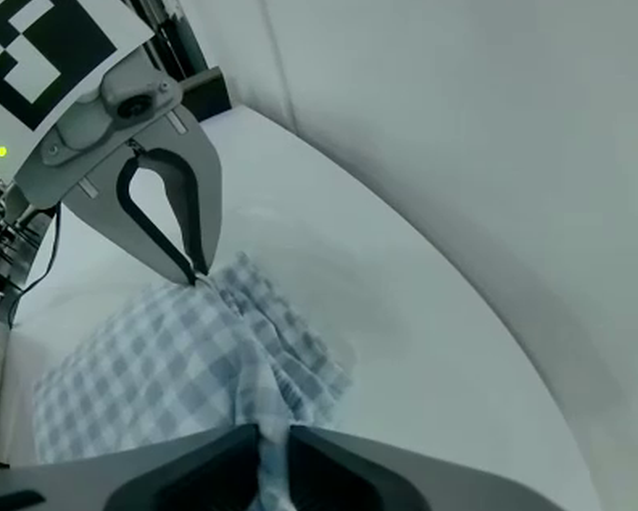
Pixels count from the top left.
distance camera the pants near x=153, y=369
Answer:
5.6 in from the camera.
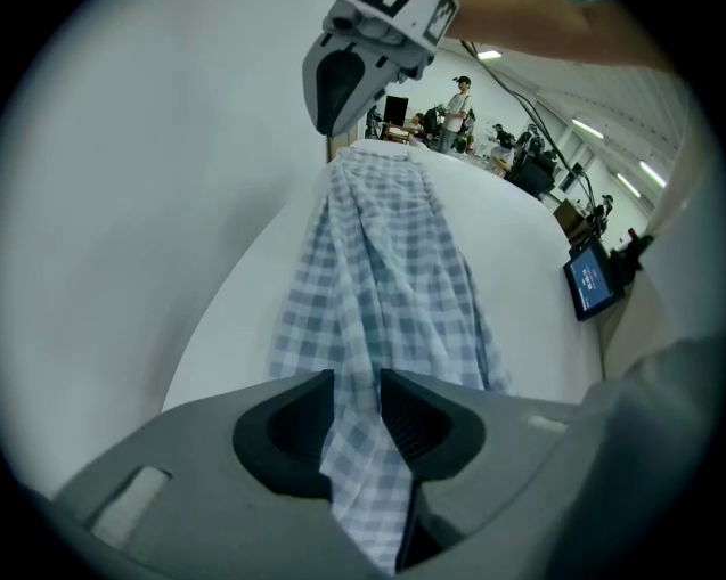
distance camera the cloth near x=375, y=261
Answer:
6.6 in from the camera.
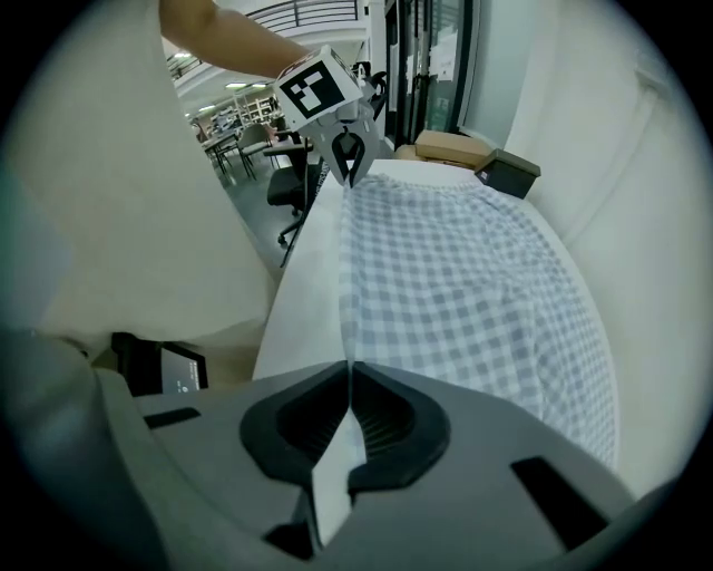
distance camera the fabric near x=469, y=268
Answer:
7.9 in from the camera.
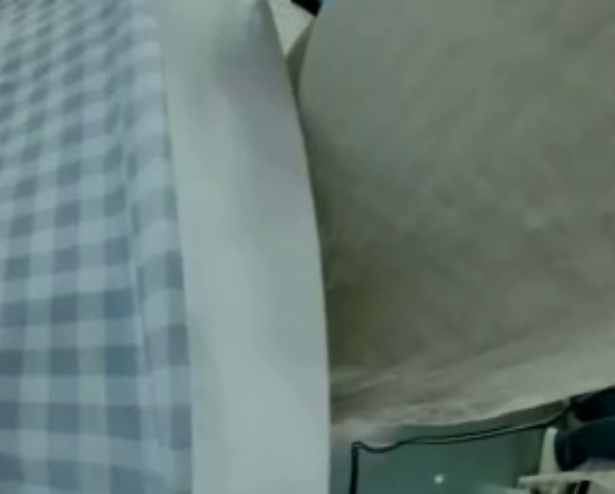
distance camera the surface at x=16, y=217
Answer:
5.1 in from the camera.
